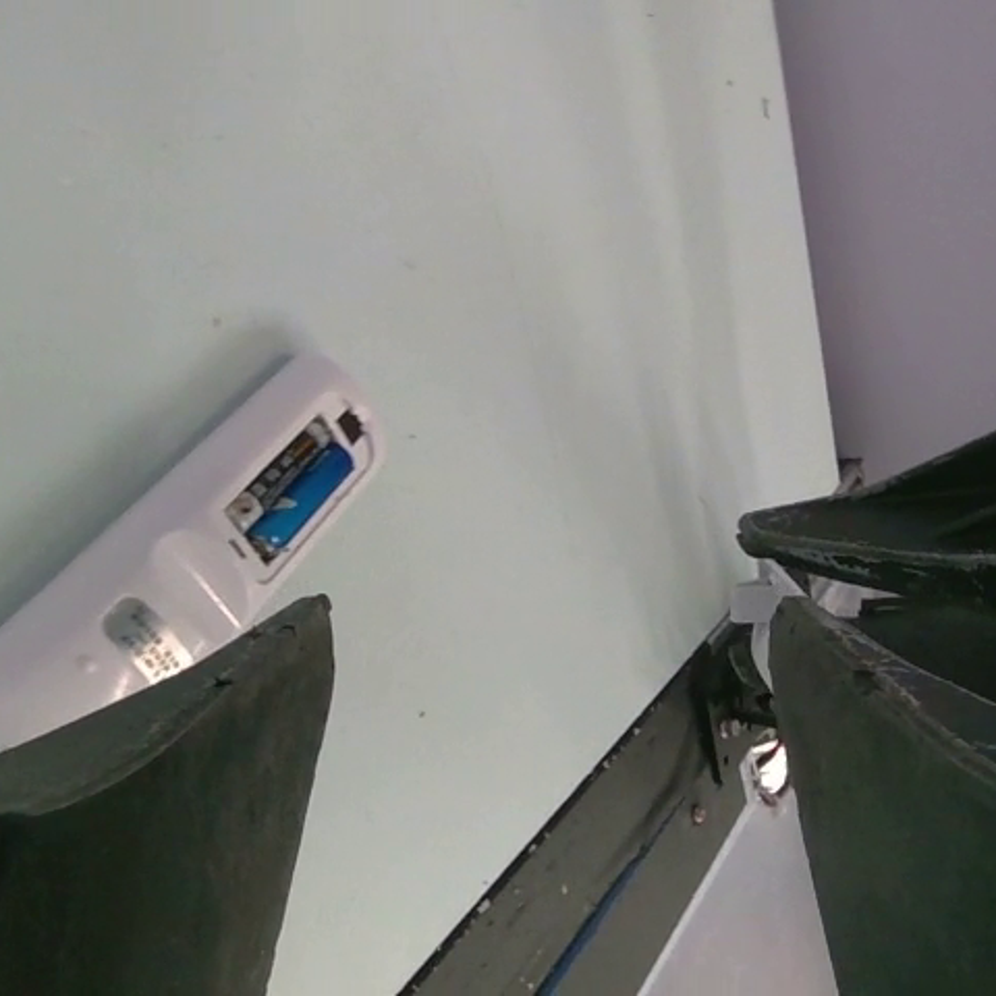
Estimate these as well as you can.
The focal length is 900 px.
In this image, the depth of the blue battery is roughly 266 mm.
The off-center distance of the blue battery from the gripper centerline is 69 mm to the left.
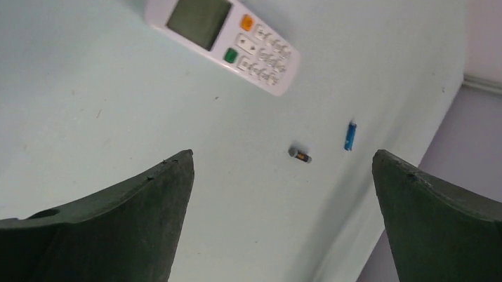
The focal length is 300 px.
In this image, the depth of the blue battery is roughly 447 mm.
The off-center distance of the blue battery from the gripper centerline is 97 mm to the right.
